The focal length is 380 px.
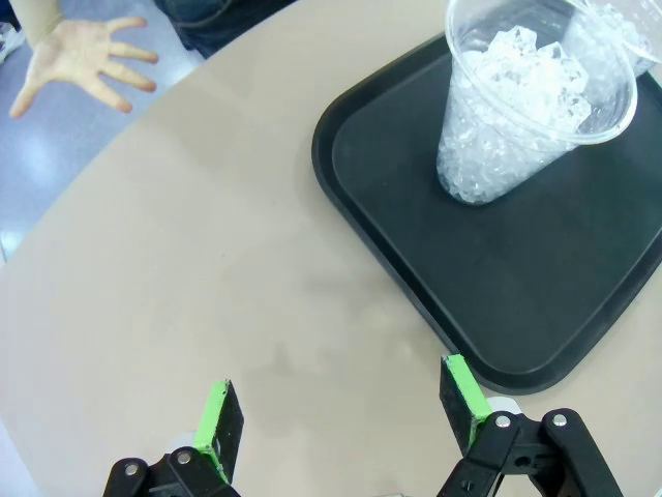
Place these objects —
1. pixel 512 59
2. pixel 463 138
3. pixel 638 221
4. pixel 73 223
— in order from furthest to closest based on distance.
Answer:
1. pixel 73 223
2. pixel 638 221
3. pixel 463 138
4. pixel 512 59

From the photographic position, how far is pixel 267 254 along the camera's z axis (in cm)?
27.3

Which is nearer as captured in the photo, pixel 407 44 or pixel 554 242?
pixel 554 242

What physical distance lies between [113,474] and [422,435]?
0.719ft

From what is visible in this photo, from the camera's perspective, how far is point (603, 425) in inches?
8.84

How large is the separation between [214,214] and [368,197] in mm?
120

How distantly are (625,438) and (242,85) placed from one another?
455 mm

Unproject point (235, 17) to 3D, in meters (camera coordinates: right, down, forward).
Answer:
(-0.131, -0.319, 0.422)

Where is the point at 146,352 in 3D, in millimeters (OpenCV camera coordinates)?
(-151, 79, 271)

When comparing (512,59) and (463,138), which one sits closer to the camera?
(512,59)

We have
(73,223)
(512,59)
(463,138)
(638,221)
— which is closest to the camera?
(512,59)

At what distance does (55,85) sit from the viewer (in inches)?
53.28

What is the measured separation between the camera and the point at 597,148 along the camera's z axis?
10.20 inches

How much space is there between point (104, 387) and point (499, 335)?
1.063ft

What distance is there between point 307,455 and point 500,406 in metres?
0.193

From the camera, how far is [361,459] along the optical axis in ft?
0.798

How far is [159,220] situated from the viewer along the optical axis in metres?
0.288

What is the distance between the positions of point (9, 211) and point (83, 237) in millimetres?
1675

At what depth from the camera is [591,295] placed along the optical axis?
24.3 centimetres

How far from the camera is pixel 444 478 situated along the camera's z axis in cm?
23.4

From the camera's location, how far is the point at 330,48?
29.7cm

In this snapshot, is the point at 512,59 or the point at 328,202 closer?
the point at 512,59

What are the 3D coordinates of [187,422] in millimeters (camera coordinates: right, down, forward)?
(-113, 132, 259)
